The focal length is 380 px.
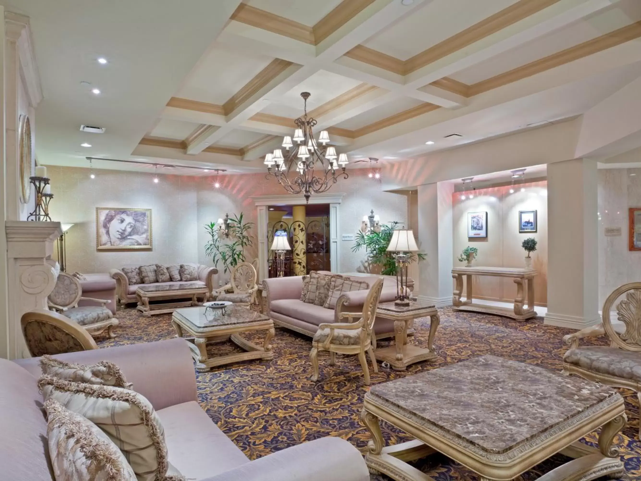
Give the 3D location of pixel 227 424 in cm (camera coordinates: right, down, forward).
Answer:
(-68, 134, 274)

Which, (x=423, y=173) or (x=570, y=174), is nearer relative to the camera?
(x=570, y=174)

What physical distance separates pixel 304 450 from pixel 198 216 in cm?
858

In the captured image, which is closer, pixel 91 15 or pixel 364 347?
pixel 91 15

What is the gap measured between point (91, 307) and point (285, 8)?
4.51m

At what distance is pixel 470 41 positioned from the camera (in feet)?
11.5

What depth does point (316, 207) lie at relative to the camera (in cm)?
1079

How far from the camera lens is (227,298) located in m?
6.51

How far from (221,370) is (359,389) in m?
1.47

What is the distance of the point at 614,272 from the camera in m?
6.91

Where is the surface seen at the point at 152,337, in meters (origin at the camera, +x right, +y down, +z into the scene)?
(-2.34, 1.35, 5.19)

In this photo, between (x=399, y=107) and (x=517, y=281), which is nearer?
(x=399, y=107)

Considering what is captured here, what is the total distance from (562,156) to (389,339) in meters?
3.61

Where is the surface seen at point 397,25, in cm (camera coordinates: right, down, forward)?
(67, -187, 334)

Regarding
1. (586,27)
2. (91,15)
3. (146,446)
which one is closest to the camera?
(146,446)

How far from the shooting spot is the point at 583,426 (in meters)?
1.84

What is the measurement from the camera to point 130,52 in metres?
3.08

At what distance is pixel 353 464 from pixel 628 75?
4.61 m

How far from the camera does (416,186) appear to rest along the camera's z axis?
7.81 metres

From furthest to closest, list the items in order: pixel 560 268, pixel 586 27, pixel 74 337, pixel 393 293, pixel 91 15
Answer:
pixel 560 268, pixel 393 293, pixel 586 27, pixel 91 15, pixel 74 337

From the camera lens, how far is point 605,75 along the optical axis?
3.80m

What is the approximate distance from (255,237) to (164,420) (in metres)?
7.11

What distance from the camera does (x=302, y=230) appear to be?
34.2ft
